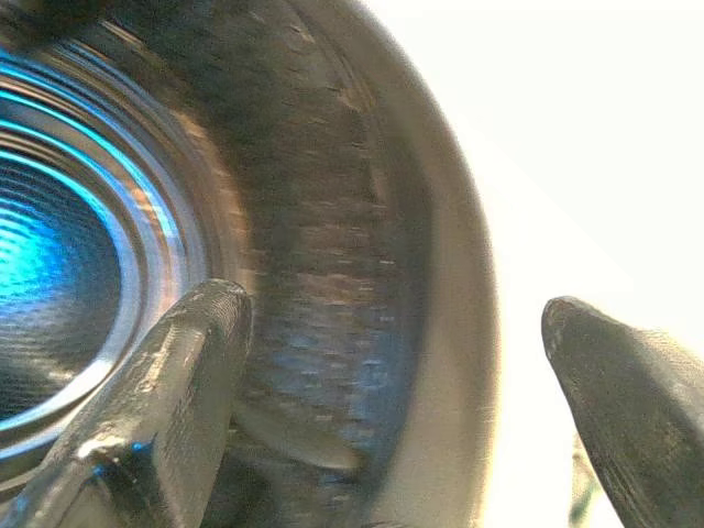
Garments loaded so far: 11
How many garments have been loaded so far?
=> 11 garments have been loaded so far.
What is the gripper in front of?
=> It is in front of a round metallic opening that looks like the drum of a washing machine.
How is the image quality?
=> Motion-blurred, with an overexposed right side.
Distance from camera to pixel (194, 113) minus distance to pixel (182, 352): what is it?
=> 49 cm
distance camera the washer drum at (331, 221)
=> 50 cm
How far off is pixel (177, 462) from whoever took this picture?
=> 6 cm
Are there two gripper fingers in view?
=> Yes, one finger is at the lower left and another is at the right.
